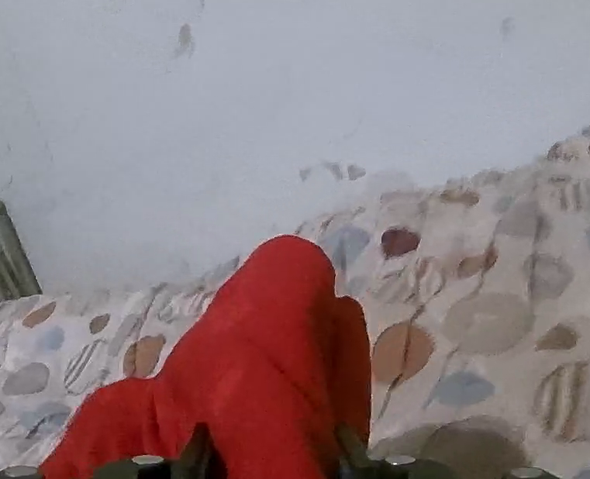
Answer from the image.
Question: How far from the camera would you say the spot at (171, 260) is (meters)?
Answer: 1.7 meters

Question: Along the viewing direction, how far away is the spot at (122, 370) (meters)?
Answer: 0.6 meters

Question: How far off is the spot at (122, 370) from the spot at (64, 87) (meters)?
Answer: 1.3 meters

